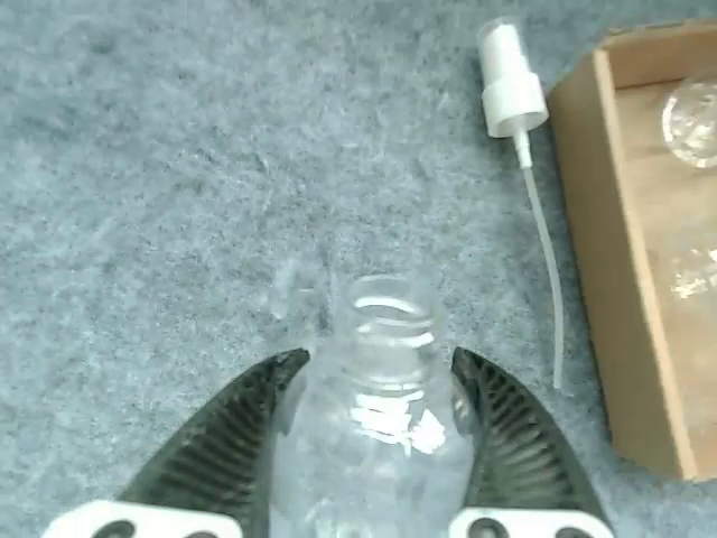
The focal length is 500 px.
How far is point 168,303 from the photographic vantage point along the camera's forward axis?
0.197 meters

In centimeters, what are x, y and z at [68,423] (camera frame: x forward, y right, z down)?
(18.9, -11.3, 5.8)

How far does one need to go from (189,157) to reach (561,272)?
15.9 centimetres

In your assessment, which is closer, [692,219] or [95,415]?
[95,415]

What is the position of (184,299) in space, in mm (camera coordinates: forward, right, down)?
(197, -73, 12)

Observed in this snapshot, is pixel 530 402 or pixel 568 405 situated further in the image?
pixel 568 405

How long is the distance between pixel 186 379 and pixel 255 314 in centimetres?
3.6

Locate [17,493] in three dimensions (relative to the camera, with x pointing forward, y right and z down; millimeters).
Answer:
(185, -131, 83)

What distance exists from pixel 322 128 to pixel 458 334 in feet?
0.332

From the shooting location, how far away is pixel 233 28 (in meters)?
0.205

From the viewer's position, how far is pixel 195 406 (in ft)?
0.640

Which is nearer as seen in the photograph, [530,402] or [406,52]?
[530,402]

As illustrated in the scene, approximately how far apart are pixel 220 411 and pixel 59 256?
0.443ft

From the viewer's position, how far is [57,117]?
7.73 inches

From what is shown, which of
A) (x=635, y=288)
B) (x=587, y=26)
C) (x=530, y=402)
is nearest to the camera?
(x=530, y=402)

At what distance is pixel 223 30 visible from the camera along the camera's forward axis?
205 millimetres

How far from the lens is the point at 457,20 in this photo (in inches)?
8.44

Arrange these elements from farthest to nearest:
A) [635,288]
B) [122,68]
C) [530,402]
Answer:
1. [122,68]
2. [635,288]
3. [530,402]

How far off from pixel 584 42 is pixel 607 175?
7.7cm

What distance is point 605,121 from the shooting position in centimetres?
17.5

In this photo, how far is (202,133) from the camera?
202 millimetres

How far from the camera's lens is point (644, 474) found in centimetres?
21.0

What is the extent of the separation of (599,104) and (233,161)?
138 mm
